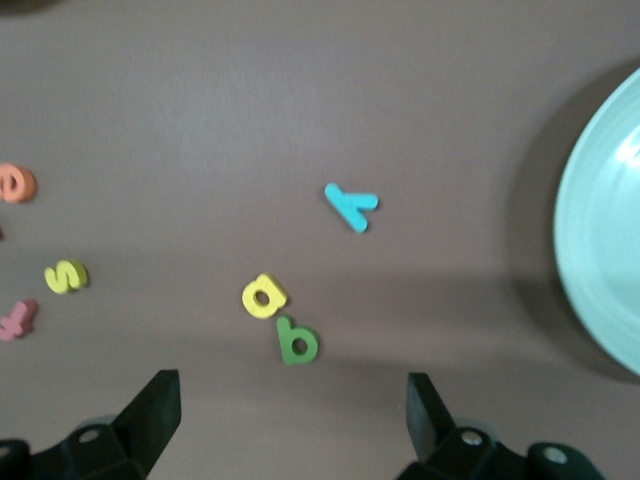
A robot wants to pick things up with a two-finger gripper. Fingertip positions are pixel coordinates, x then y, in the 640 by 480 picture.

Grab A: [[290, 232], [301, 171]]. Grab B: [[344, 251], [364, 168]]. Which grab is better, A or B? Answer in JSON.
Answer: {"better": "B", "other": "misses"}

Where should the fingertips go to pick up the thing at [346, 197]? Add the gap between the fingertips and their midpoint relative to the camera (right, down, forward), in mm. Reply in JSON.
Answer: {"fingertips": [[310, 190], [388, 214]], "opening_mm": 51, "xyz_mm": [17, -25, 244]}

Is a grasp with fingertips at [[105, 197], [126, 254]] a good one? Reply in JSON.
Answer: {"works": false, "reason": "misses"}

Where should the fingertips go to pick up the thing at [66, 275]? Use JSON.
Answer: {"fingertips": [[61, 247], [80, 302]]}

